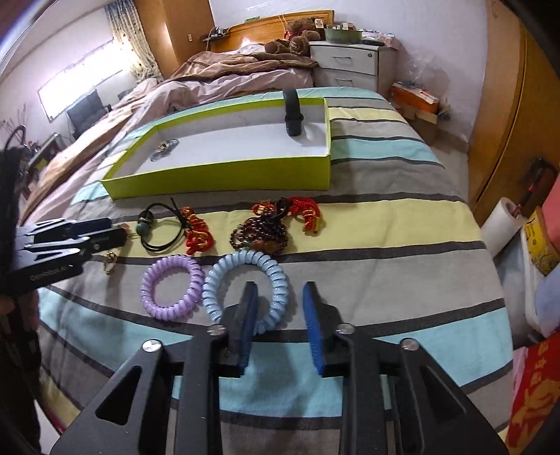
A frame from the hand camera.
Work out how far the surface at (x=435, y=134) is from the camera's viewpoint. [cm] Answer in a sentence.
The surface at (x=435, y=134) sits 105 cm from the camera.
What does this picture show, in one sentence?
It shows a gripper's view of hair ties and a shallow tray on a striped tablecloth in a bedroom.
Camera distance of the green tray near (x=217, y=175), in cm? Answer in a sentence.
Relative to the camera, the green tray near (x=217, y=175) sits at a depth of 18 cm.
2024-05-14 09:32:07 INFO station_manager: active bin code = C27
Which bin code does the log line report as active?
C27
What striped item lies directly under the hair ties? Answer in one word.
Tablecloth
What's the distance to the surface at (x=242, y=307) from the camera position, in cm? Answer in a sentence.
The camera is separated from the surface at (x=242, y=307) by 9 cm.
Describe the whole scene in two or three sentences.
A table with a striped cloth stands in a cluttered bedroom, holding several coiled and beaded hair ties and a white tray with a green rim. Black gripper fingers reach in from the bottom edge, and another black device is visible at the left. Behind the table are a bed with rumpled covers, a stuffed toy and a small chest of drawers.
